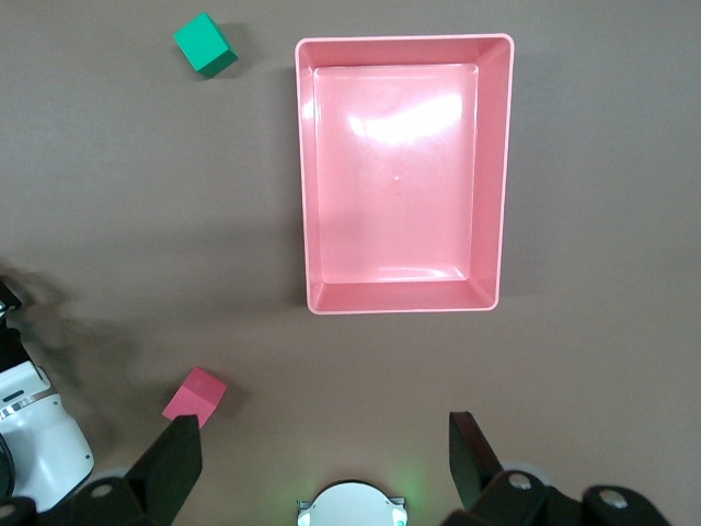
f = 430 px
The true width of the green cube is 2 inches.
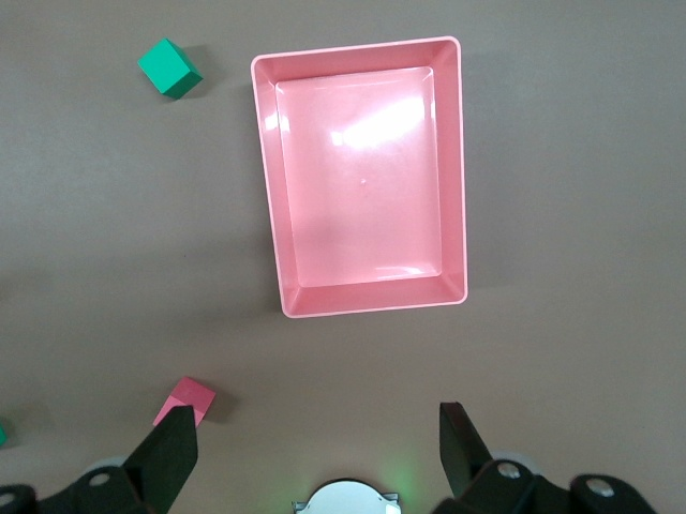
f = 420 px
The true width of the pink tray is 10 inches.
